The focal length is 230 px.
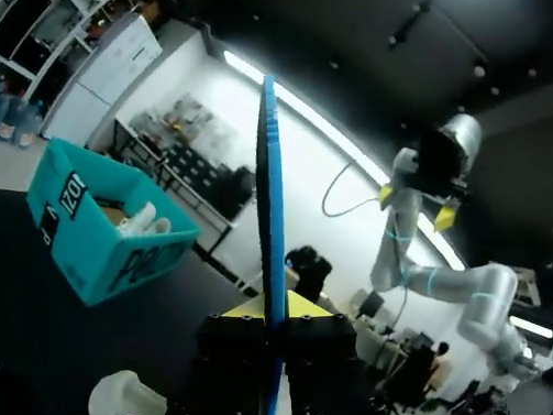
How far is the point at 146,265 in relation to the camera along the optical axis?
1.360ft

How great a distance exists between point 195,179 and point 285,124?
1555 mm

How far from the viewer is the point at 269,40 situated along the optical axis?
9.766 feet

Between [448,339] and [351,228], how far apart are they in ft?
11.43

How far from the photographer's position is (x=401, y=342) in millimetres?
3167

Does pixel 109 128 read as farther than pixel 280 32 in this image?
No

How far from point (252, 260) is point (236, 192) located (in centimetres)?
100.1

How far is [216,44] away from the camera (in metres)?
2.99

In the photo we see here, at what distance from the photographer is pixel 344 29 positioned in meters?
2.08

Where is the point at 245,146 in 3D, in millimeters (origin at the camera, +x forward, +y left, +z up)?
(3242, 443, 867)

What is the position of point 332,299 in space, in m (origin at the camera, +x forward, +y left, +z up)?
(3.217, -0.835, -1.384)

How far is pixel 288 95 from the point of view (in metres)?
2.85

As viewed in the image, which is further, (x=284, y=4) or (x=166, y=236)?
(x=284, y=4)

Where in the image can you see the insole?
[269,266]

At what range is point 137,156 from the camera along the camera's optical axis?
3149 mm

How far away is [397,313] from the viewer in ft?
10.74

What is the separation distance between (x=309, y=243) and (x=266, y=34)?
3.33 meters

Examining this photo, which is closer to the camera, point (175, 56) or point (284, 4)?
point (284, 4)
